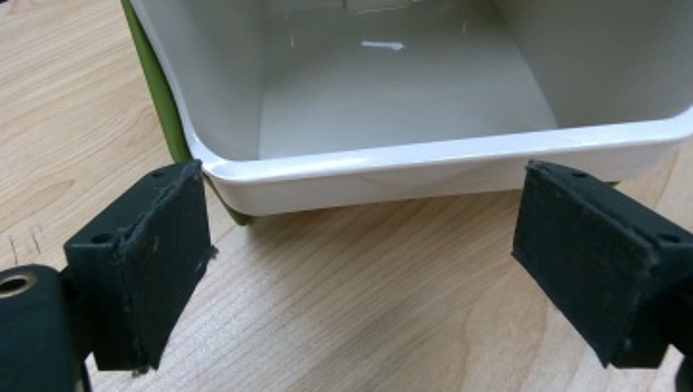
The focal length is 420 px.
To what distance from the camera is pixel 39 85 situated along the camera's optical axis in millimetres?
224

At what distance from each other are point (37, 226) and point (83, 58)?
0.369 ft

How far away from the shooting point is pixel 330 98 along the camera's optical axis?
7.51 inches

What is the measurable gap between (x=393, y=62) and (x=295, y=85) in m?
0.048

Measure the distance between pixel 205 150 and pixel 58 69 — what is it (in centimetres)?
18.6

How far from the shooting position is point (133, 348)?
0.225 ft

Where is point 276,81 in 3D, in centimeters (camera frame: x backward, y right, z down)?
(-19.9, -3.4, -5.5)

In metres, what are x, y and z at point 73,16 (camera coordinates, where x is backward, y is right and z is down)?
(-0.258, -0.174, -0.115)

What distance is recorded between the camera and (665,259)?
0.066 meters

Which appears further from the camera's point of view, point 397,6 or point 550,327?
point 397,6

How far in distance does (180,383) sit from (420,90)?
0.151 metres

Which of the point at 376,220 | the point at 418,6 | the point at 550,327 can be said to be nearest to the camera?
the point at 550,327

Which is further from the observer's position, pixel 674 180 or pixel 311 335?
pixel 674 180

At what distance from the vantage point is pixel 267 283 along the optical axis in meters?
0.153

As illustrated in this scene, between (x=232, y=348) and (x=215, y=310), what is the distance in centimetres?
1.6

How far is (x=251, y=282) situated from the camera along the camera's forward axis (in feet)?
0.505

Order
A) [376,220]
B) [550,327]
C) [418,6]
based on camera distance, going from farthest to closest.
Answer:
[418,6] > [376,220] > [550,327]

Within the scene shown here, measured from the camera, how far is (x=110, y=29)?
24.7cm

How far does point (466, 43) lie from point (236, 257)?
0.490 feet

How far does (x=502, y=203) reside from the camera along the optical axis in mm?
165

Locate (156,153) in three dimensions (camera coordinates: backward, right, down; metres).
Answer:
(-0.191, -0.089, -0.020)

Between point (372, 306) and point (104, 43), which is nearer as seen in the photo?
point (372, 306)

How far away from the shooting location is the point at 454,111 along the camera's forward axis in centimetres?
18.2
